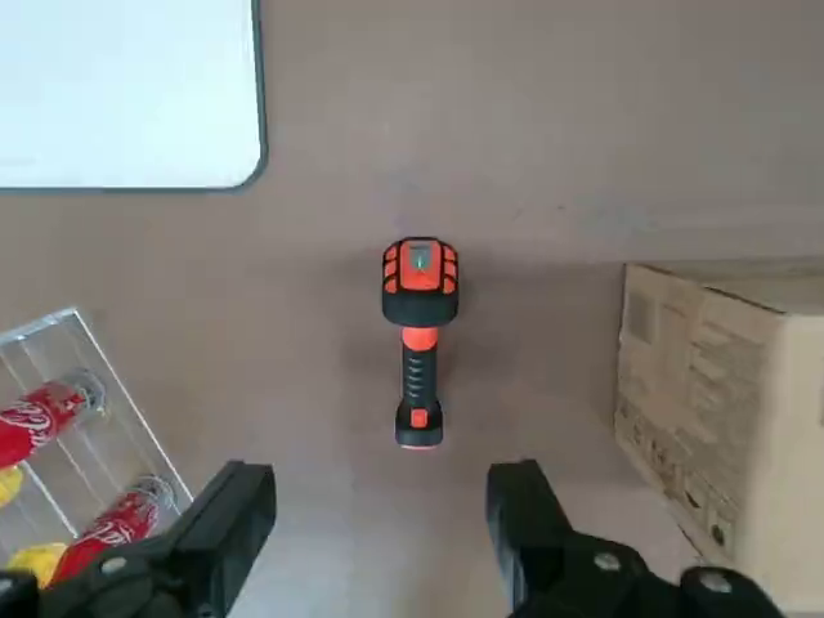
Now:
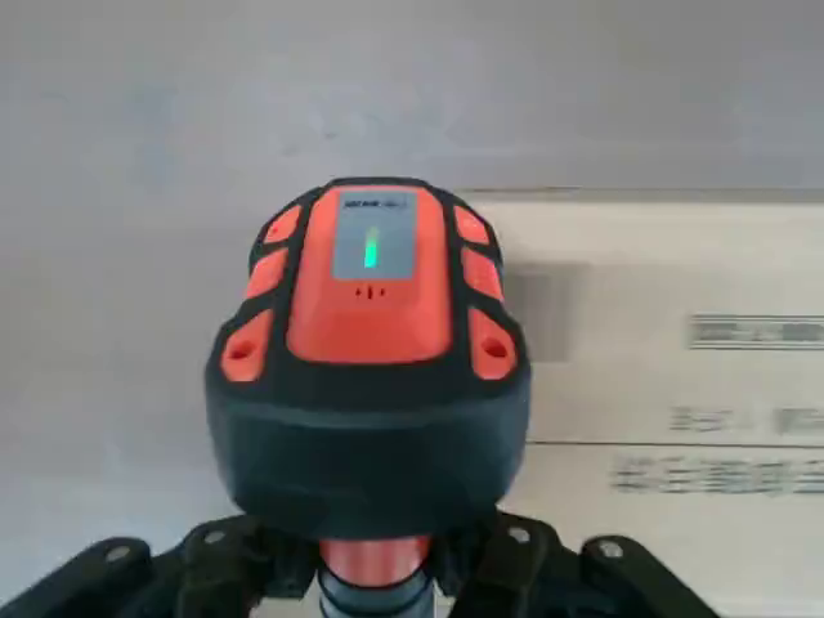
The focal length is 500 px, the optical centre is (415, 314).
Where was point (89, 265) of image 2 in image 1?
[343, 321]
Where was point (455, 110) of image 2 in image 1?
[672, 186]
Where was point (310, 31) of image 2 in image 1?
[554, 123]
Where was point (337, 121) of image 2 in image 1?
[572, 197]
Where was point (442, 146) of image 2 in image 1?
[658, 215]
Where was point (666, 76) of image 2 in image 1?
out of view
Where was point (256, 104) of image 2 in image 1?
[503, 184]
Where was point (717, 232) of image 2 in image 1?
out of view
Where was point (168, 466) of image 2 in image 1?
[396, 490]
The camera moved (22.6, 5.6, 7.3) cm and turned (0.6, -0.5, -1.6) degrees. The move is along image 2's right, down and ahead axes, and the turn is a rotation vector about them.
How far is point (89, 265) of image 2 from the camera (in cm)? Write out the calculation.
In image 1: (343, 321)
Lens distortion: small
Corrected for the turn = (343, 321) rotated by (-0.6, 0.5, 1.6) degrees = (347, 324)
Shift in x = 347 - 89 = 258 px
Pixels from centre = 347 - 415 = -68 px
Depth = (focal length * move right - pixels from centre * move ahead) / shift = (500 * 22.6 - (-68) * 7.3) / 258 = (11300 - (-496.4)) / 258 = 11796.4 / 258 = 45.7 cm
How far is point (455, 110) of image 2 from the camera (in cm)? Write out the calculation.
In image 1: (672, 186)
Lens distortion: small
Corrected for the turn = (672, 186) rotated by (-0.6, 0.5, 1.6) degrees = (680, 198)
Shift in x = 680 - 455 = 225 px
Pixels from centre = 680 - 415 = 265 px
Depth = (focal length * move right - pixels from centre * move ahead) / shift = (500 * 22.6 - 265 * 7.3) / 225 = (11300 - 1934.5) / 225 = 9365.5 / 225 = 41.6 cm
